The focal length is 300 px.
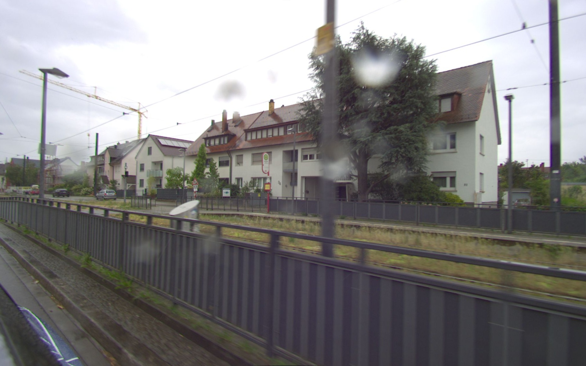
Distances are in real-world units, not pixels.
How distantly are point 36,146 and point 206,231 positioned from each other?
565cm

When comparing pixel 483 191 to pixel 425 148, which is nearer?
pixel 425 148

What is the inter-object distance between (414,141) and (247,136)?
22819 mm

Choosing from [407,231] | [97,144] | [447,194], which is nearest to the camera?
[407,231]

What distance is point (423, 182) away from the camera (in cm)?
2075

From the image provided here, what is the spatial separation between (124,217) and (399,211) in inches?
558

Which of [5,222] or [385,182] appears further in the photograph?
[385,182]

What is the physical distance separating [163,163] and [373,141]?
41.4m

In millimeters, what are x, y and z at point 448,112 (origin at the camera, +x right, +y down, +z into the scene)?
(11791, -5004, 22401)

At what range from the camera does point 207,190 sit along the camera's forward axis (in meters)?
37.0

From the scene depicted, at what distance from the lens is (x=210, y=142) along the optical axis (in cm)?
4259

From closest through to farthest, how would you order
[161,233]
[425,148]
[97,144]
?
[161,233]
[425,148]
[97,144]

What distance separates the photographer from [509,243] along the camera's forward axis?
825cm

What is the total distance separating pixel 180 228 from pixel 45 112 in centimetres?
568

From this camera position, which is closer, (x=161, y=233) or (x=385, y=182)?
(x=161, y=233)

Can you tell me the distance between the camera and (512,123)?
10.2 meters

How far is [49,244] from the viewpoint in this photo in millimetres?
6634

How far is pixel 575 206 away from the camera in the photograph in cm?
924

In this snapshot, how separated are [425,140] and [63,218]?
65.7 feet

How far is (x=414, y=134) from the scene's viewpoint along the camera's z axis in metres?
19.0

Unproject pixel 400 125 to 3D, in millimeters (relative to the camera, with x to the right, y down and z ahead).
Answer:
(7557, -3719, 20465)

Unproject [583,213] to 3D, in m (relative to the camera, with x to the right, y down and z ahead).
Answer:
(8.81, 0.92, 9.10)

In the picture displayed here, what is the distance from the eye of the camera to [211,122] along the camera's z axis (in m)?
49.3
